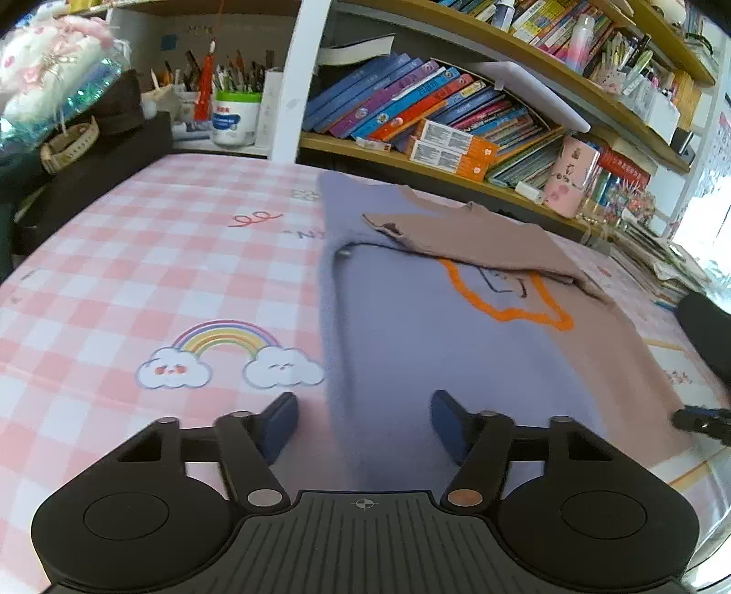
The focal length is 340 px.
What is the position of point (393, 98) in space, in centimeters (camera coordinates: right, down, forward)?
(4.9, -38.3, 51.3)

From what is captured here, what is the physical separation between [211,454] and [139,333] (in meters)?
0.132

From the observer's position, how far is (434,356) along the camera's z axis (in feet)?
0.701

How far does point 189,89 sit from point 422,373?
2.301ft

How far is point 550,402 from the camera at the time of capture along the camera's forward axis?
0.202 m

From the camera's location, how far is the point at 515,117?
0.538m

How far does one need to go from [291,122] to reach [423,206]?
244mm

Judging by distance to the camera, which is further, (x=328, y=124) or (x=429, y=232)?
(x=328, y=124)

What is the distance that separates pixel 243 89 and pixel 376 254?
0.516 m

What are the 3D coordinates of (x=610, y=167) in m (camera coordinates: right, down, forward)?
(0.589, -0.357, 0.607)

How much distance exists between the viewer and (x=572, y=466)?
0.062 metres

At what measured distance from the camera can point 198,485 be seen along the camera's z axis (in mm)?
59

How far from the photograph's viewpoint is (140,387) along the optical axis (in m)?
0.145

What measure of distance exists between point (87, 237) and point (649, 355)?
59.2cm

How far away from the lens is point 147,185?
33.3cm

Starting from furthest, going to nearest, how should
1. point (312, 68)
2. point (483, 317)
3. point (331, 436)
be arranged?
point (312, 68) > point (483, 317) > point (331, 436)

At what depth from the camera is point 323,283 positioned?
0.804ft

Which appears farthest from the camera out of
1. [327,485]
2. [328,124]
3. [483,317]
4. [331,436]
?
[328,124]

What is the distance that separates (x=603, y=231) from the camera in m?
0.628

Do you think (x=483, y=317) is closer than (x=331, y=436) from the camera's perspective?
No

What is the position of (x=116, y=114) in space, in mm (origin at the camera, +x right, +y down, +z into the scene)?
(-339, -275, 309)

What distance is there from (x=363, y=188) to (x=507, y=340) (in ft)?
0.894

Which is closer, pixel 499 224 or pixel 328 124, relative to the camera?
pixel 499 224
